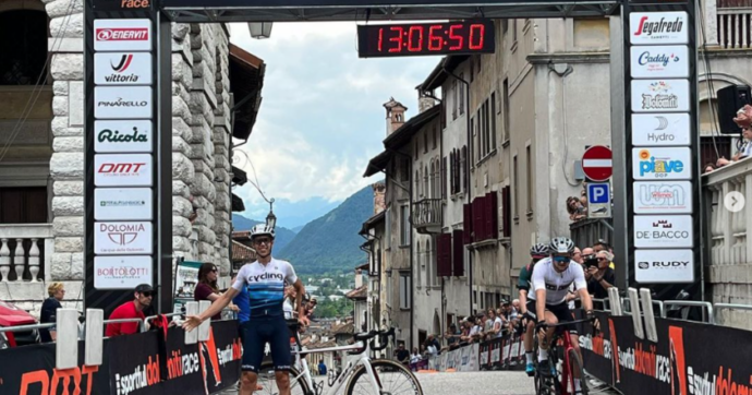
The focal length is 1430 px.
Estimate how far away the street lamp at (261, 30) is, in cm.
2240.6
